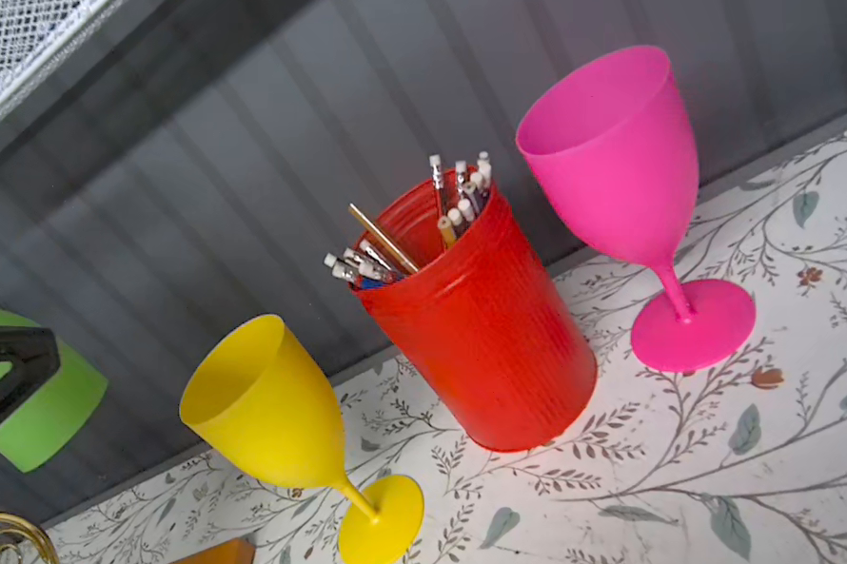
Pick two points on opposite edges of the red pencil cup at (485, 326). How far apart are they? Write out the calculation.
True size ≈ 18.3 cm
Opposite edges: (398, 199), (559, 434)
Size in pixels = √((559 - 398)² + (434 - 199)²) = 285 px
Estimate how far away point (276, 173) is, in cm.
55.2
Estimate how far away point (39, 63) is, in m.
0.37
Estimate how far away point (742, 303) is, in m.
0.40
